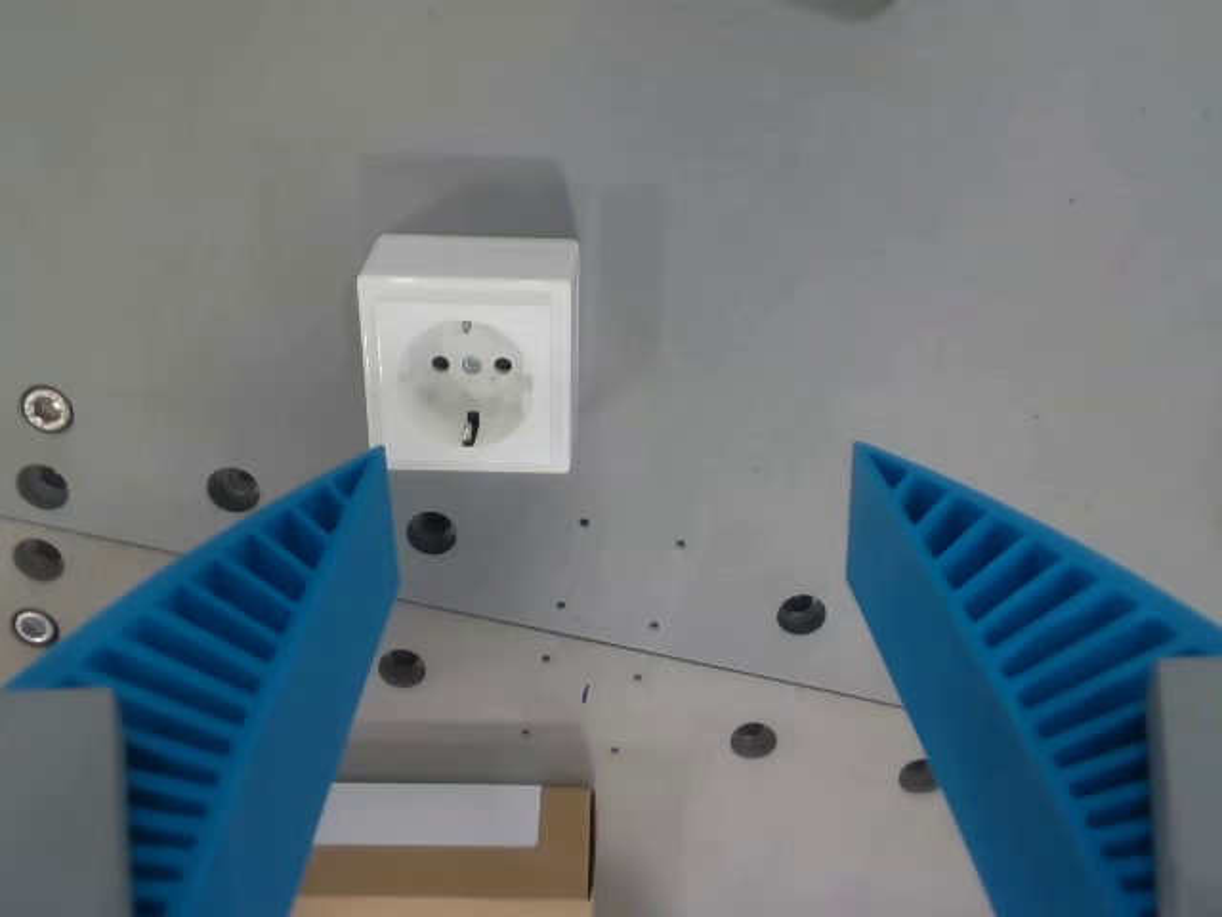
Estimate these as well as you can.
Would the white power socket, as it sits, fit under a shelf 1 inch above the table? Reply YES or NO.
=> NO
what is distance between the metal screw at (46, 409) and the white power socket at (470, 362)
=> around 6 inches
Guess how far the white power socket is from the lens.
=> around 14 inches
